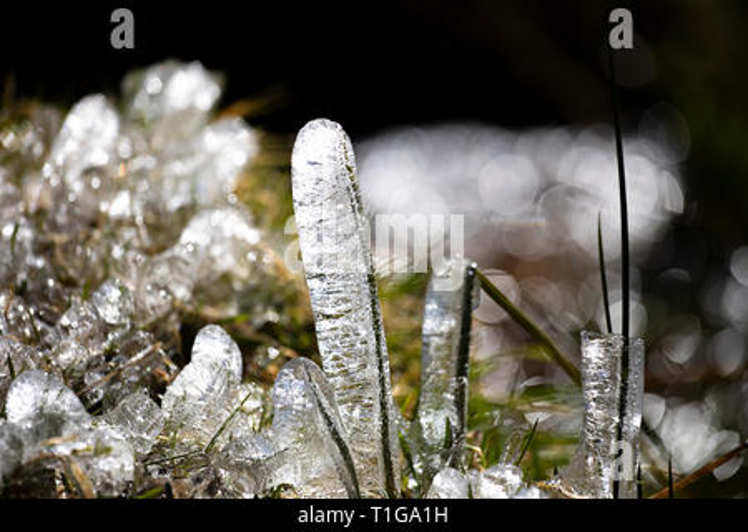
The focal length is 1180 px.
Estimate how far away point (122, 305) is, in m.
0.24
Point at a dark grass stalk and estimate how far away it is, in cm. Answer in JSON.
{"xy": [622, 255], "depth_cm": 19.1}
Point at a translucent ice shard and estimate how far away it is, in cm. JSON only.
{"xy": [344, 300], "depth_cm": 18.7}
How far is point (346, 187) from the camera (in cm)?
18.5
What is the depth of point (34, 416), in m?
0.18
